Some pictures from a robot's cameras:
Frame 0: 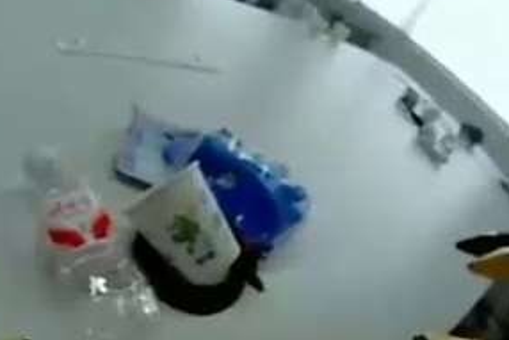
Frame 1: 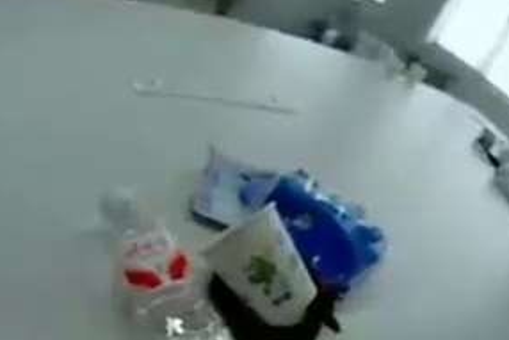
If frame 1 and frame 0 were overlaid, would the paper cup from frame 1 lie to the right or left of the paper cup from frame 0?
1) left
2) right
2) right
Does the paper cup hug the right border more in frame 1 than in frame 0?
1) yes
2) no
1) yes
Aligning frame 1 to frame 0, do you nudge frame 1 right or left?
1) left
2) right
1) left
